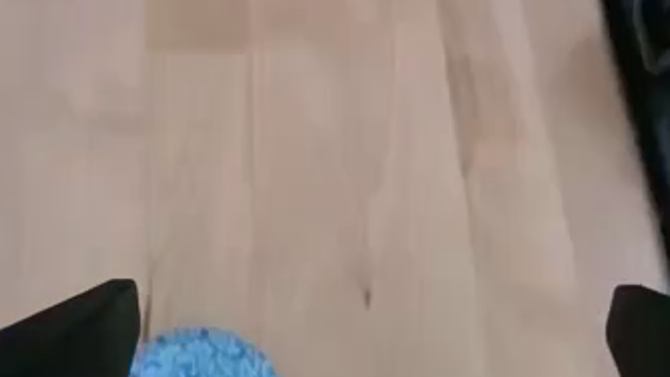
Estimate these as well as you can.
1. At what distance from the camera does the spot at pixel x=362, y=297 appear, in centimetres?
I'd estimate 27.7 centimetres.
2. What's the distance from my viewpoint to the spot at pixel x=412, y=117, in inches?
12.4 inches or so.
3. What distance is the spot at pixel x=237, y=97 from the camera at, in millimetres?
Depth: 298 millimetres.
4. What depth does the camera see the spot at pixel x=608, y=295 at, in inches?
That's 12.0 inches.
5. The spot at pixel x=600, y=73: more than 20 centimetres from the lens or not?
Yes.
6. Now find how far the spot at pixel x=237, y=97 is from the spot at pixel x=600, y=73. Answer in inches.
I get 7.7 inches.
